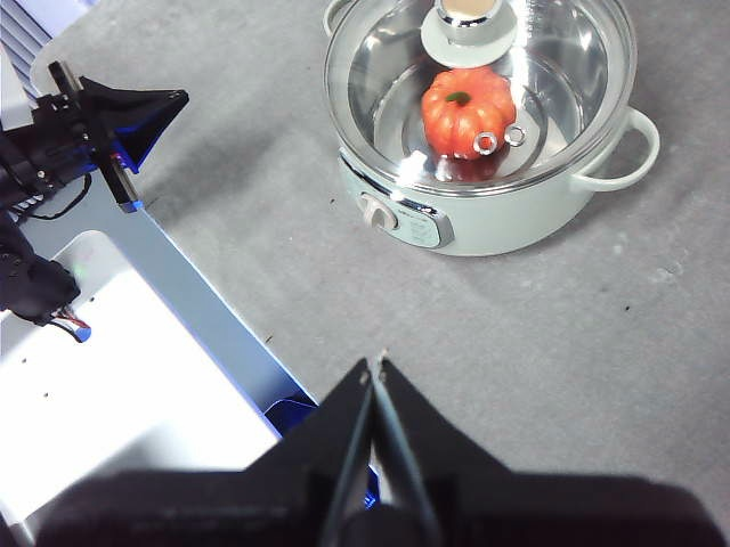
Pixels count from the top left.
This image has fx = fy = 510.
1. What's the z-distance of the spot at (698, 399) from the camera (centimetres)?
Its depth is about 41.4 cm.
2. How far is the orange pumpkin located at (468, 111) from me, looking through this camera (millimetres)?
It's 427 mm away.
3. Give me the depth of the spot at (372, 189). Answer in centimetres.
That's 41.0 cm.
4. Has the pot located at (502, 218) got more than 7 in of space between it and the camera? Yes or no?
yes
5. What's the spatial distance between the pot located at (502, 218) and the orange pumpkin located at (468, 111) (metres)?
Around 0.099 m, point to point.
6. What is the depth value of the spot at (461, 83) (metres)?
It's about 0.433 m away.
